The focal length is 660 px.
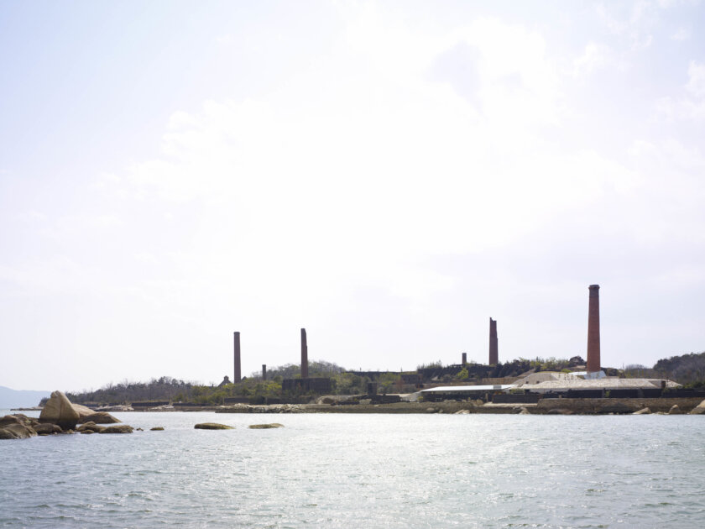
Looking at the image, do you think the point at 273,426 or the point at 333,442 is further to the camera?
the point at 273,426

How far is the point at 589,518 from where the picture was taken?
21.9 meters

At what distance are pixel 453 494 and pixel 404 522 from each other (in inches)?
242

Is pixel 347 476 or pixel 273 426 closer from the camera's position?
pixel 347 476

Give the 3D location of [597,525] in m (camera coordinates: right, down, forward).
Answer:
(7.67, 8.17, 20.80)

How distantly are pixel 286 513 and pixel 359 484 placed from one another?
7416 mm

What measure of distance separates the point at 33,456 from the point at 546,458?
33350 millimetres

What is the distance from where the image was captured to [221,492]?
93.1ft

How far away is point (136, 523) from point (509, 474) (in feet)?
62.8

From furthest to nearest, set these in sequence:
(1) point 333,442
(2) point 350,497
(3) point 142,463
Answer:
(1) point 333,442 > (3) point 142,463 > (2) point 350,497

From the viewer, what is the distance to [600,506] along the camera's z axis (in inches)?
942

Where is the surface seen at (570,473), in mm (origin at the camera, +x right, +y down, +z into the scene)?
(10831, 10372, 33000)

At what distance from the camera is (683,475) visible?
1241 inches

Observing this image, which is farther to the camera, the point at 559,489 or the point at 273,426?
the point at 273,426

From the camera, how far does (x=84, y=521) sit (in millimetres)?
22516

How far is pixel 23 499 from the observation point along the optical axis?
90.0 ft

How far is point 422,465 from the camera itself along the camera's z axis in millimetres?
37781

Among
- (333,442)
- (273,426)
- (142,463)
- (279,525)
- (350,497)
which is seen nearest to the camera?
(279,525)

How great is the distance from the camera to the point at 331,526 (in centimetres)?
2106

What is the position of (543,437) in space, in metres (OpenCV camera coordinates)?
(15.64, 14.12, 54.34)

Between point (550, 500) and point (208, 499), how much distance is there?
44.0ft

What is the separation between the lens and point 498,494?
27.3m

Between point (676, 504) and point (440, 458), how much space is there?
18454mm
